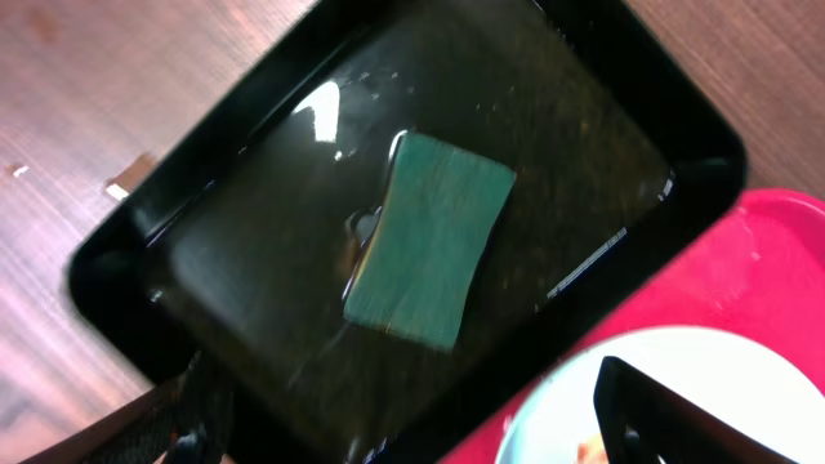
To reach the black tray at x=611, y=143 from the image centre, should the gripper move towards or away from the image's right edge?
towards

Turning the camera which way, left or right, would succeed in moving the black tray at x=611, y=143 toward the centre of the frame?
right

